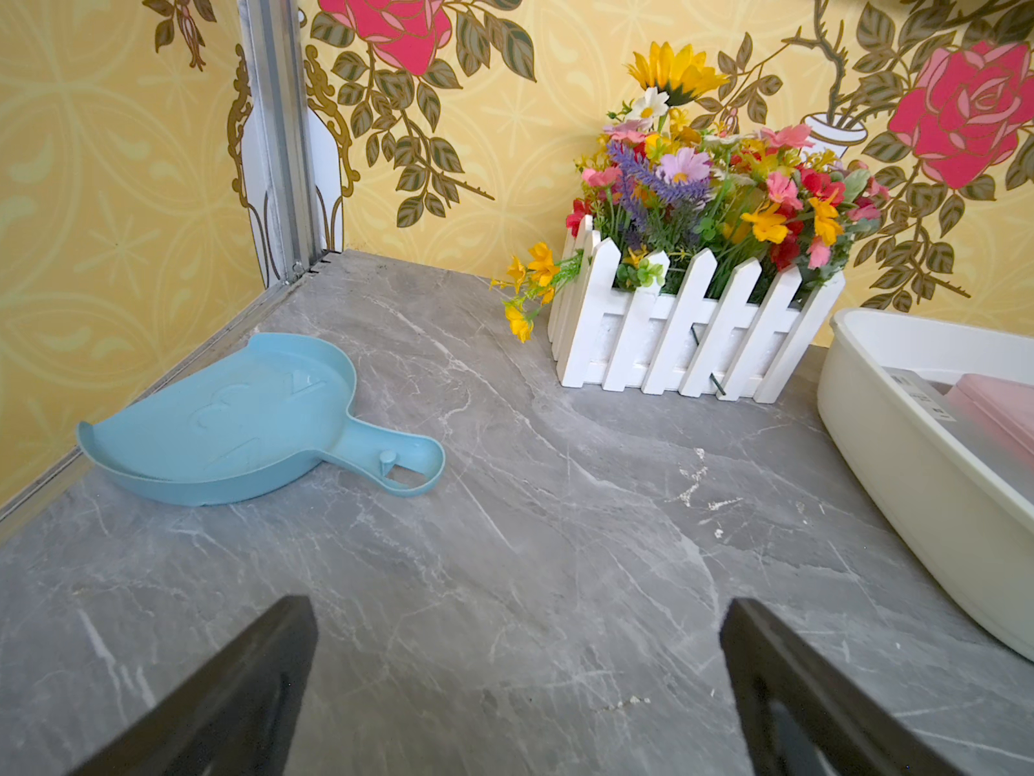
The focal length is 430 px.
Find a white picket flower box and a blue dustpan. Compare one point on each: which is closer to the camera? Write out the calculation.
White picket flower box: at (621, 337), depth ≈ 34.0 cm
Blue dustpan: at (212, 443), depth ≈ 26.2 cm
Compare the depths: 26.2 < 34.0
Closer to the camera: blue dustpan
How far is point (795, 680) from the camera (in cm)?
7.3
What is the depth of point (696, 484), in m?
0.301
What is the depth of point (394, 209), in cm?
50.4
